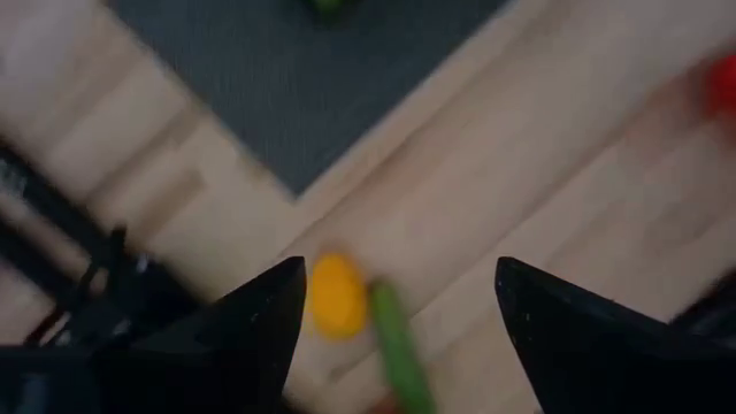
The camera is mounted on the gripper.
- Work out whether the surface at <575, 369> or the surface at <351, 61> is the more distant one.
- The surface at <351, 61>
- For this image, determine the depth of the surface at <600, 245>.
- 37.8 centimetres
- Along the viewing direction, how far away is the surface at <56, 303>?
- 33.5 centimetres
- What's the range from the camera to the surface at <697, 199>?
- 37.6 centimetres
- How far do you reckon the surface at <351, 61> is from the surface at <439, 139>?
- 10.8 centimetres
